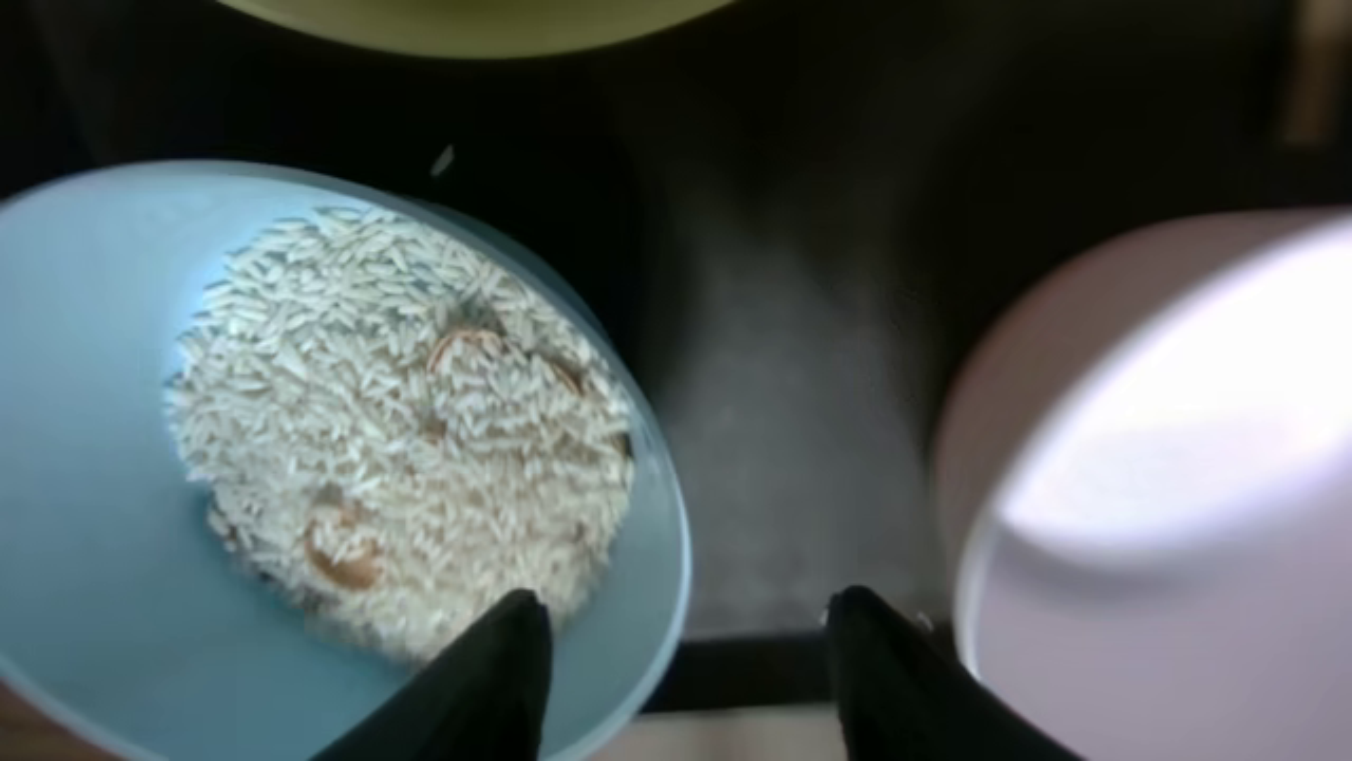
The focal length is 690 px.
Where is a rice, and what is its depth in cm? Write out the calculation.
Pixel: (402, 404)
Edges: (203, 305), (600, 570)
Size in the image = sqrt((600 - 203)**2 + (570 - 305)**2) = 477 px
Real size ~ 9.2 cm
Distance from the camera = focal length * real size / size in the image = 690 * 9.2 / 477 = 13.3 cm
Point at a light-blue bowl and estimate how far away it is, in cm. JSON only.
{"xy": [153, 645], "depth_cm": 12.9}
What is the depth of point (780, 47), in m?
0.119
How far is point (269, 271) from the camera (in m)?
0.125
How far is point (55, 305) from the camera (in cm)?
10.9
